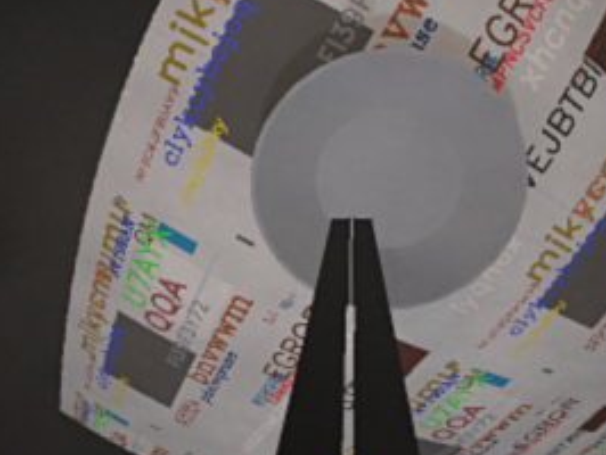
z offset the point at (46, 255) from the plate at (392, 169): 91.4 centimeters.
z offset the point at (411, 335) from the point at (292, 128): 7.2 centimeters.
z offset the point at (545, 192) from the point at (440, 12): 3.7 centimeters.
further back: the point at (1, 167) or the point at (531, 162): The point at (1, 167).
